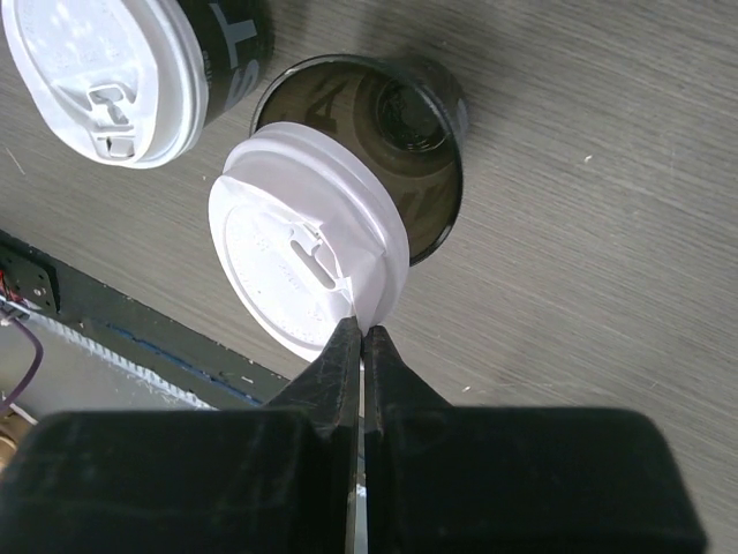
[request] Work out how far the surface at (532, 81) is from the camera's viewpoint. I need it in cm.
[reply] 21.8
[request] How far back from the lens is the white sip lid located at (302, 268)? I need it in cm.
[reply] 14.5
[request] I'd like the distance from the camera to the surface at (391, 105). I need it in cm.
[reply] 24.8
